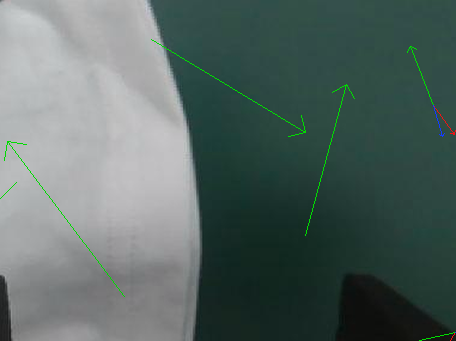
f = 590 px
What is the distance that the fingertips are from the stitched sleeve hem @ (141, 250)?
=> About 1.7 in.
